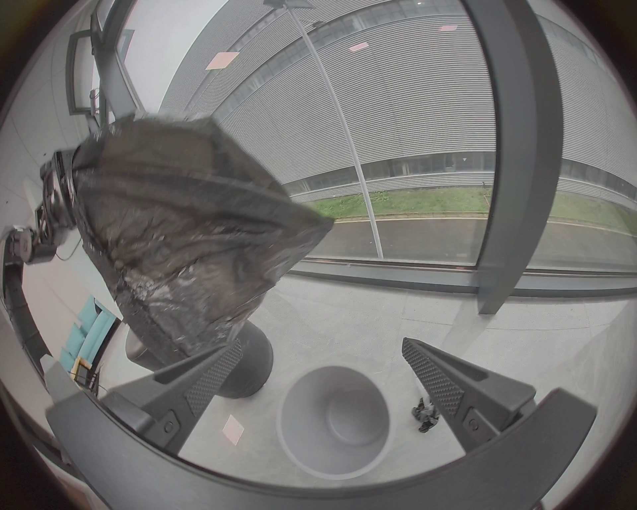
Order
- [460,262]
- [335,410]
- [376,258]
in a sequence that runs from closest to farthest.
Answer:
[335,410], [460,262], [376,258]

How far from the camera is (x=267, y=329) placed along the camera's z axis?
0.741 metres

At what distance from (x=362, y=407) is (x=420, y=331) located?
296 mm

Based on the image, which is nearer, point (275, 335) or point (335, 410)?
point (335, 410)

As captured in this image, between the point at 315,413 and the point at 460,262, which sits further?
the point at 460,262

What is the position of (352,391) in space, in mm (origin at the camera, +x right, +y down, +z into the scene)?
(102, 408, 432)

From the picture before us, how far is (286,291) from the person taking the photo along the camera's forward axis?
34.17 inches

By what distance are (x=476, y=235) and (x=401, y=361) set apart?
45.9cm

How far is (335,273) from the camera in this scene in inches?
30.16

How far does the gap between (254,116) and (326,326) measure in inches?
31.15

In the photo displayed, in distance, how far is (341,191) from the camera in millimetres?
546

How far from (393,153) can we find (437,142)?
0.380 feet

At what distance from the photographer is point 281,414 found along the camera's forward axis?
0.270 metres

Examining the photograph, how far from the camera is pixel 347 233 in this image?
0.669 metres

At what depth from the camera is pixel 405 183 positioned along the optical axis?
43.3cm

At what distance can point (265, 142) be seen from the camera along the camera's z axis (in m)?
0.515

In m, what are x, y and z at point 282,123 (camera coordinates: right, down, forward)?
(-0.108, -0.405, 0.444)

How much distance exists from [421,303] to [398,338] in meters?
0.153

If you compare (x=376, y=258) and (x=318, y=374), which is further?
(x=376, y=258)

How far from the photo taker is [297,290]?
2.772 feet

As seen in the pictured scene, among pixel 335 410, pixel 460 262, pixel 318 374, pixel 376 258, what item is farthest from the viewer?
pixel 376 258

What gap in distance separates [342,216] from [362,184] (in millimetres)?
154

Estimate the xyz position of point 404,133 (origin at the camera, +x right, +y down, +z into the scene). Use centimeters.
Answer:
(21.4, -30.0, 34.2)
